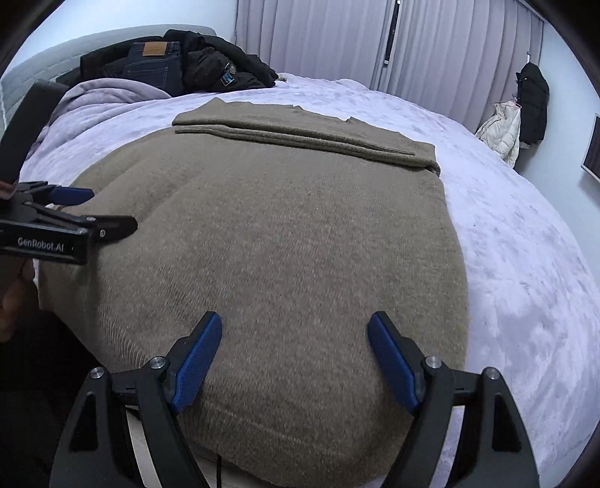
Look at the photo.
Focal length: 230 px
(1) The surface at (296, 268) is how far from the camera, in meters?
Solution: 0.124 meters
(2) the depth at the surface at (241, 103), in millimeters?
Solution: 411 millimeters
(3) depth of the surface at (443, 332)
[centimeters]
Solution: 9.7 centimeters
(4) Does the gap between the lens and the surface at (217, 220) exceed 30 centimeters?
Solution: No
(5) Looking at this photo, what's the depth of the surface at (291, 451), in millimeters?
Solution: 69 millimeters
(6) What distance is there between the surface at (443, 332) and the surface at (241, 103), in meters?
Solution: 0.522 meters
